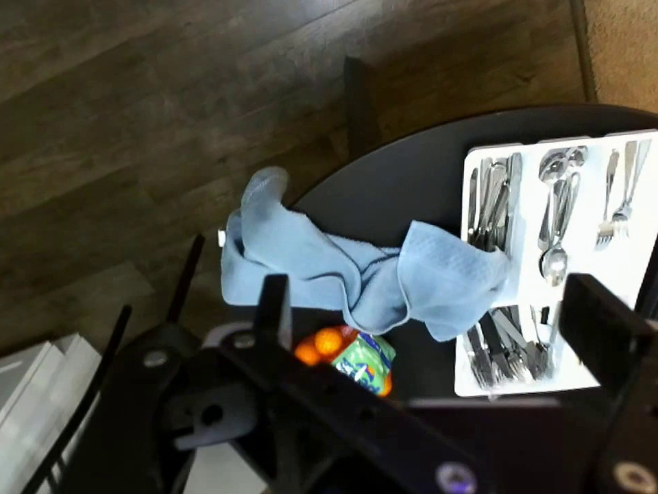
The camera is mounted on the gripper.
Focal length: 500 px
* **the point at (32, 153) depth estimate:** 1372 millimetres
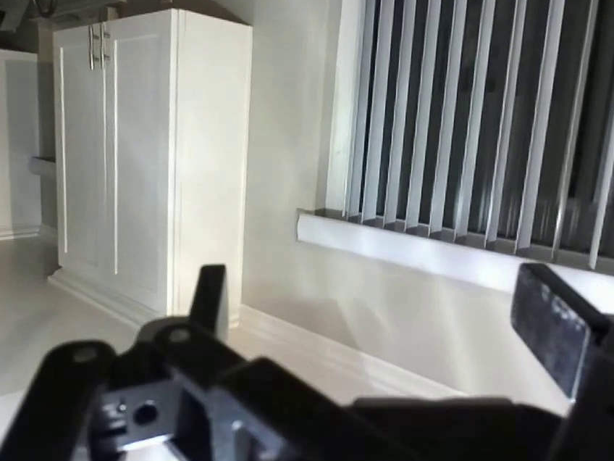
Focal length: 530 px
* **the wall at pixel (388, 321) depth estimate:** 1684 millimetres
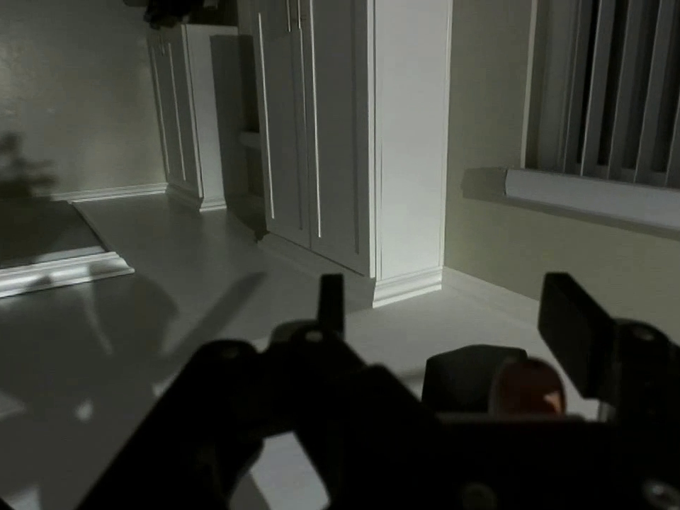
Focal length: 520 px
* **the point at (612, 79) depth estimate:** 1371 millimetres
